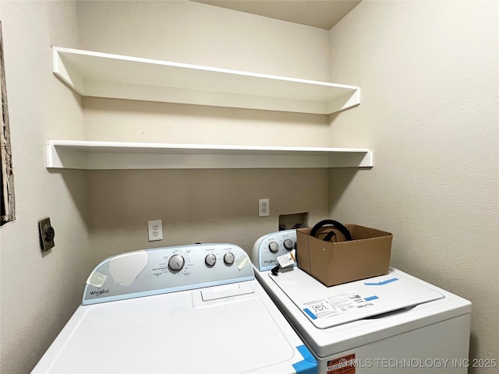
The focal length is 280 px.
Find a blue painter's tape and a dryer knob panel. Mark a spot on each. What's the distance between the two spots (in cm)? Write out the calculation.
Blue painter's tape: pixel (382, 283), depth ≈ 104.9 cm
Dryer knob panel: pixel (166, 271), depth ≈ 105.1 cm
Difference across the image ≈ 82.1 cm
Depth difference = 105.1 − 104.9 = 0.2 cm
Distance = √(difference across the image² + depth difference²) = √(82.1² + 0.2²) = 82.1 cm
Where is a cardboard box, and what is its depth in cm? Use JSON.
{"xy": [345, 255], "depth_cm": 101.3}
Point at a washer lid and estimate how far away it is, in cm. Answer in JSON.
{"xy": [352, 297], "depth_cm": 94.9}
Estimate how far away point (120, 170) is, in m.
1.323
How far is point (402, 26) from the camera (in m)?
1.170
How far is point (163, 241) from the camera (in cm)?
140.0
